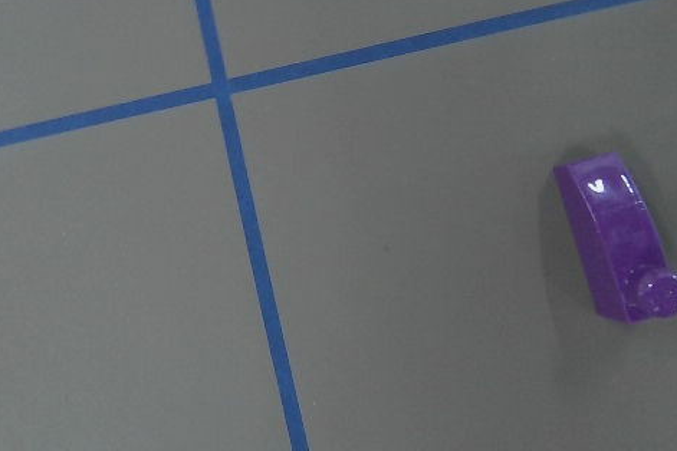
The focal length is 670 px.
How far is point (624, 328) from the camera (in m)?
0.409
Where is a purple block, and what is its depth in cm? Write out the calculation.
Location: (633, 282)
Edge pixels: (597, 156), (647, 318)
Apparent span = √((647 - 597)² + (318 - 156)²) = 170 px
Actual span ≈ 9.5 cm
Depth = focal length · actual span / apparent span = 670 · 9.5 / 170 = 37.4 cm
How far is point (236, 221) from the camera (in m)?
0.421
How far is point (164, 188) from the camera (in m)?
0.424
